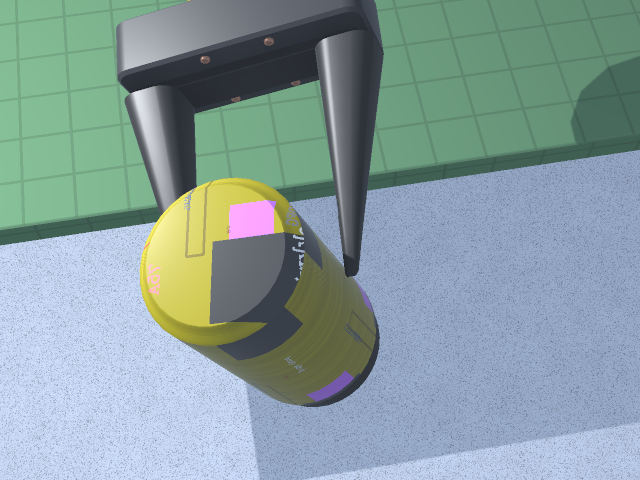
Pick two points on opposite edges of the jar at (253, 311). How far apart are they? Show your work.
Real size ≈ 7.0 cm
Edges: (218, 364), (309, 228)
Size in pixels = √((309 − 218)² + (364 − 228)²) = 164 px
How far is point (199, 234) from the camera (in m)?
0.406
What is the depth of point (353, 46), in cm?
47.8
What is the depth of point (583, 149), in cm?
90.6
